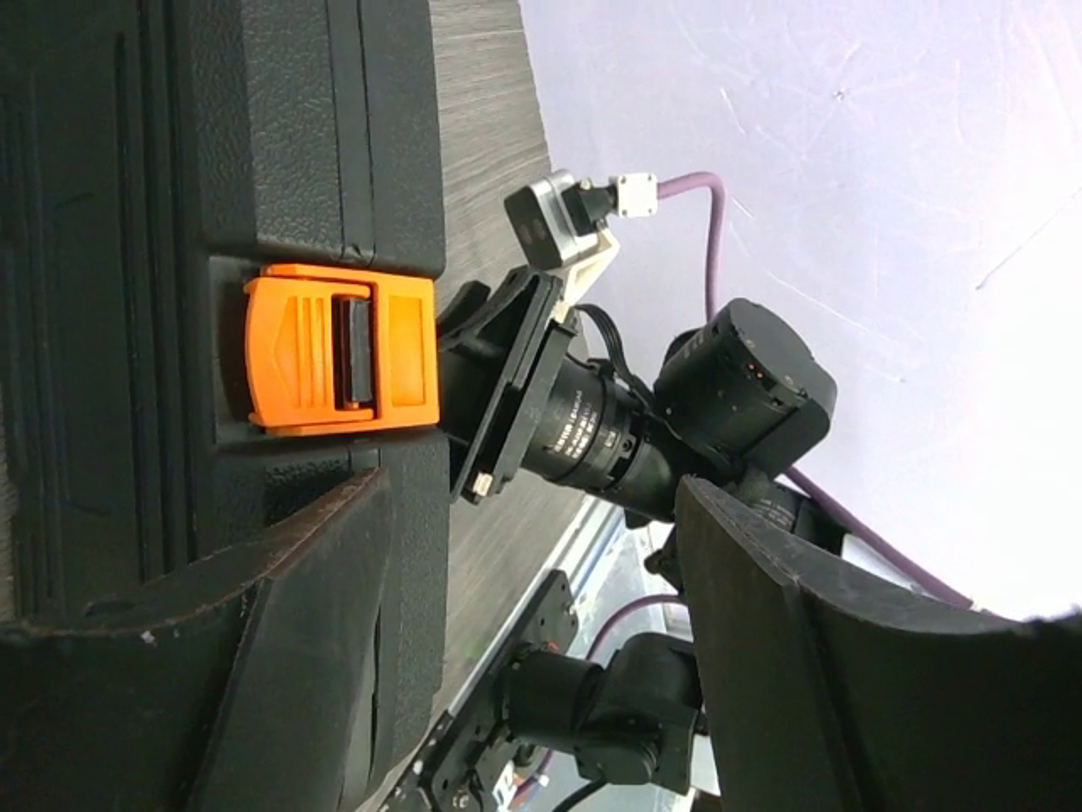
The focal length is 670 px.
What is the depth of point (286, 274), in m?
0.143
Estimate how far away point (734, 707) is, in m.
0.103
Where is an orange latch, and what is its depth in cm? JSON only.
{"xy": [340, 342], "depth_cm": 15.3}
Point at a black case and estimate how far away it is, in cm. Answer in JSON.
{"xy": [193, 142], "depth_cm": 13.0}
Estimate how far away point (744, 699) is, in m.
0.098
